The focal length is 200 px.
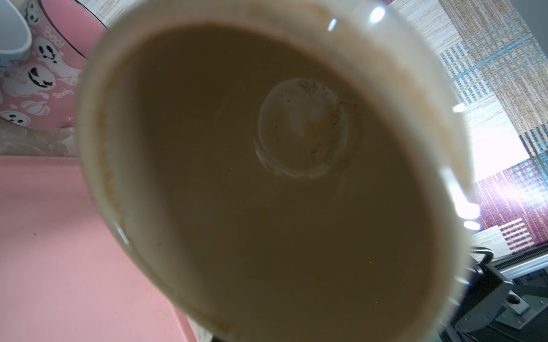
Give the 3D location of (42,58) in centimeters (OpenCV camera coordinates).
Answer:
(-21.0, -9.5, 16.5)

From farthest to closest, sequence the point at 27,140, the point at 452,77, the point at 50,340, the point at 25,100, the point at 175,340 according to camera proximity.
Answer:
the point at 452,77
the point at 175,340
the point at 27,140
the point at 25,100
the point at 50,340

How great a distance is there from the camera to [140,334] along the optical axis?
0.221 meters

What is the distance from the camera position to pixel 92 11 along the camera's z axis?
1.347ft

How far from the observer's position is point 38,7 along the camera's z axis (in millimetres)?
154

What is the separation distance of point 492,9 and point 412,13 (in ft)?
0.631

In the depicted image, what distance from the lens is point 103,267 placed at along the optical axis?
0.215 metres

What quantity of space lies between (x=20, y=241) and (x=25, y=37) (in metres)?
0.162

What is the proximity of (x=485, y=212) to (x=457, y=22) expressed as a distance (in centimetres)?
51.9

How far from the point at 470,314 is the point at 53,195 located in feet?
1.902

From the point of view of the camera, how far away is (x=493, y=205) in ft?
2.116

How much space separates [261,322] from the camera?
7.1 centimetres

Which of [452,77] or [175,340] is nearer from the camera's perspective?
[175,340]

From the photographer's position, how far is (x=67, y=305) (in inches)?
6.85

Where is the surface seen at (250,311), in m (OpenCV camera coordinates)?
(-0.009, 0.048, 0.074)

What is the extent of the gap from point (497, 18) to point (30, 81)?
3.258 ft

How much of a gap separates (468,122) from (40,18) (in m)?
0.892

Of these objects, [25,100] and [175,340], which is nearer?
[25,100]

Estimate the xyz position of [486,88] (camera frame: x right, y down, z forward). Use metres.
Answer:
(0.594, -0.218, 0.618)

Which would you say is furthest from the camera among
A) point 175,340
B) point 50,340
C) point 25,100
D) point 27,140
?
point 175,340

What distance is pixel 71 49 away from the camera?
166 millimetres

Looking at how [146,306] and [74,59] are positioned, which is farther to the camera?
[146,306]

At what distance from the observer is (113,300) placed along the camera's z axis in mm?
210
